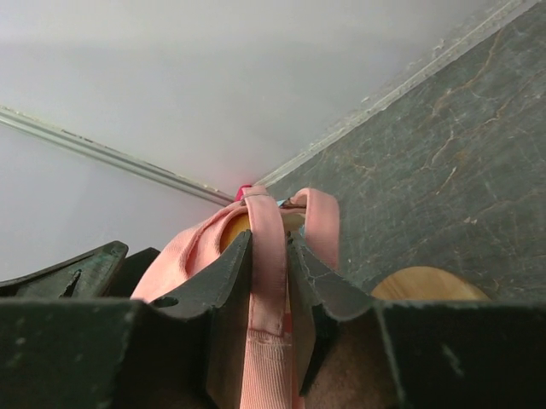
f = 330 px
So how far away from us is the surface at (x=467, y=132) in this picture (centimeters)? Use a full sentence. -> The estimated depth of the surface at (x=467, y=132) from the camera is 33.8 cm.
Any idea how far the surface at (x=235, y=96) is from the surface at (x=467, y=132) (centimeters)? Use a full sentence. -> The surface at (x=235, y=96) and the surface at (x=467, y=132) sit about 35.1 cm from each other.
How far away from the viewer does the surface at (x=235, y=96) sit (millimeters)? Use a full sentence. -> The surface at (x=235, y=96) lies at roughly 547 mm from the camera.
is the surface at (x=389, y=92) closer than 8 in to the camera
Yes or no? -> no
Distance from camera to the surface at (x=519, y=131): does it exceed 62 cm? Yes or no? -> no
